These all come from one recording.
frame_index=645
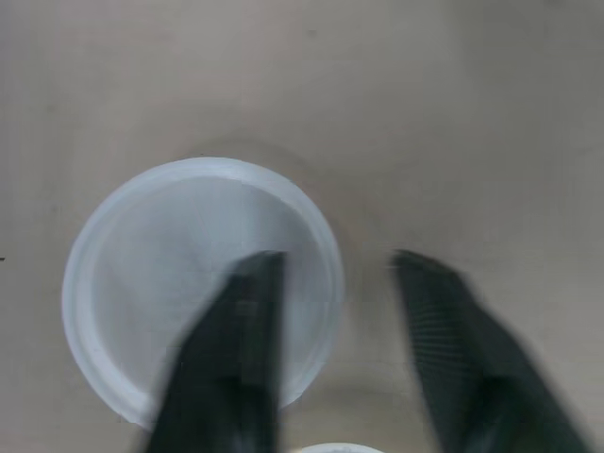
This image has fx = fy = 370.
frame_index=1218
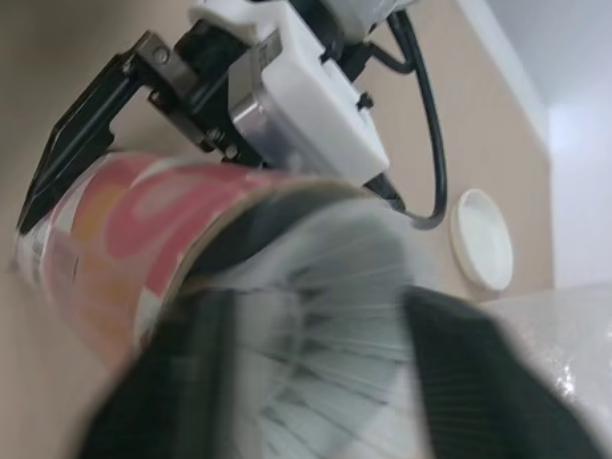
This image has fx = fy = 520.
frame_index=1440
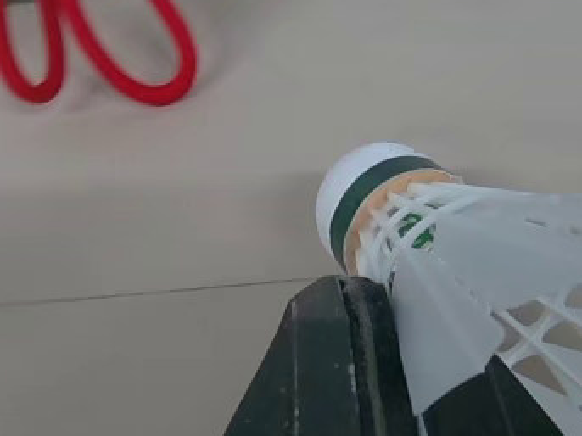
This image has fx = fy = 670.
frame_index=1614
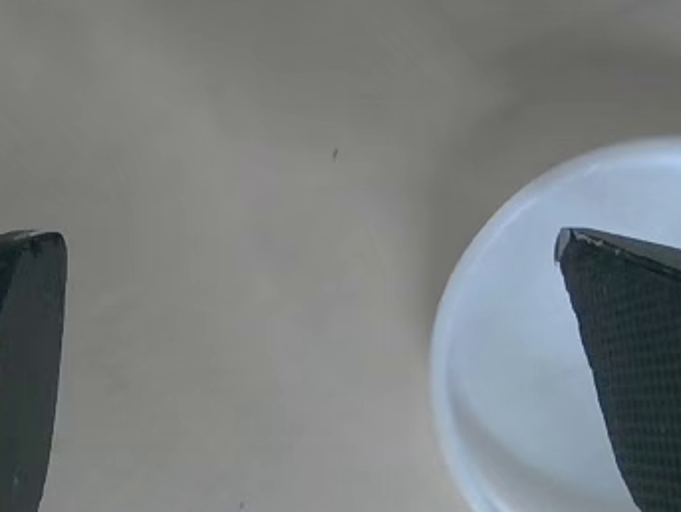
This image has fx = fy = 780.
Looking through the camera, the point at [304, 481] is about 13.2 cm away.
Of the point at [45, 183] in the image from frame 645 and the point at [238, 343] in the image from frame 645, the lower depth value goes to the point at [238, 343] in the image from frame 645.
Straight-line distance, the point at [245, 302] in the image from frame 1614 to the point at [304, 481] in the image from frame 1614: 3.1 cm.
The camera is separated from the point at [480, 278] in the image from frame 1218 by 49.9 cm.
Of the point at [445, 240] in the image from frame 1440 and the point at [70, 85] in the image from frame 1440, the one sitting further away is the point at [70, 85] in the image from frame 1440.
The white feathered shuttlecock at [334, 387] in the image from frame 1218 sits 13.1 cm from the camera.
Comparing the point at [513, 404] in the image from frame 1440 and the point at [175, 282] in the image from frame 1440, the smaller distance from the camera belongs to the point at [513, 404] in the image from frame 1440.
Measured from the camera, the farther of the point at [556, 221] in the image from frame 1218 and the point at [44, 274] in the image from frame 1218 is the point at [556, 221] in the image from frame 1218.
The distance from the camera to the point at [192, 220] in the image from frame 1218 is 10.7 cm.
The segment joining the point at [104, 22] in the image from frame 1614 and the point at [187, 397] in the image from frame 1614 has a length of 6.5 cm.
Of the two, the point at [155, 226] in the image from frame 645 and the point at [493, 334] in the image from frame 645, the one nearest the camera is the point at [493, 334] in the image from frame 645.
